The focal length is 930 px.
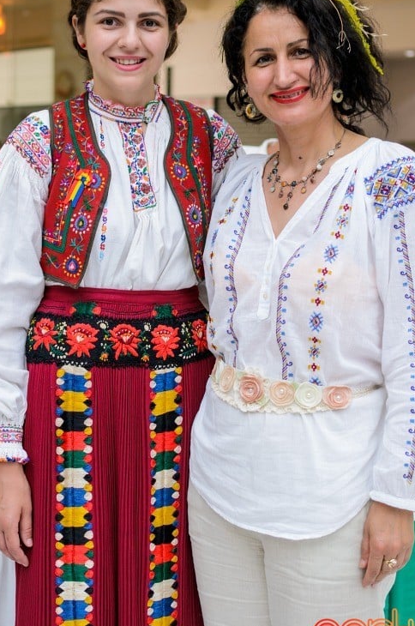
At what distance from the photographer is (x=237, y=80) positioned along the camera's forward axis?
1829 millimetres

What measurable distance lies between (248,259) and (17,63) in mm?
6909

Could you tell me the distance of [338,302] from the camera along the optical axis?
1.54 metres

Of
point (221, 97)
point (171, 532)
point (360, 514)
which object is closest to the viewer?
point (360, 514)

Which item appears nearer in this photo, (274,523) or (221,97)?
(274,523)

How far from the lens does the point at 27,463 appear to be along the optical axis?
5.89ft

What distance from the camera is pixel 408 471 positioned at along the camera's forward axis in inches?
59.5

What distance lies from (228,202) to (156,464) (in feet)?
1.74

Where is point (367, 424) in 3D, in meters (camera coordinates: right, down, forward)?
(0.27, 0.19, 1.58)

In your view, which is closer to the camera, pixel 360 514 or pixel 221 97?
pixel 360 514

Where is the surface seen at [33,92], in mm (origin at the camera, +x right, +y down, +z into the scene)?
(-1541, -1959, 8114)

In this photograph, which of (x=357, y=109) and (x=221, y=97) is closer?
(x=357, y=109)

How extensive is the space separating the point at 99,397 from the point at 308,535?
1.60 ft

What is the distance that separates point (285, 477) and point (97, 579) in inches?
18.9

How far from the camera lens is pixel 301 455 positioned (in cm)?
157

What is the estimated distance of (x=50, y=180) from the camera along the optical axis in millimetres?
1773

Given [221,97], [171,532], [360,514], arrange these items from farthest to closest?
[221,97] → [171,532] → [360,514]

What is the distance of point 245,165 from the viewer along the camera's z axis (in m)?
1.86

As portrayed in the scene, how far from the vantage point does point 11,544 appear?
1.75 metres

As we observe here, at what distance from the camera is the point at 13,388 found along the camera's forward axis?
1751 mm

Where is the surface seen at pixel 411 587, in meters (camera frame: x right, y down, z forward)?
(0.53, 0.71, 2.44)

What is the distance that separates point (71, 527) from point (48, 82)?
22.6 ft

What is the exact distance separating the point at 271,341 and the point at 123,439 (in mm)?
383
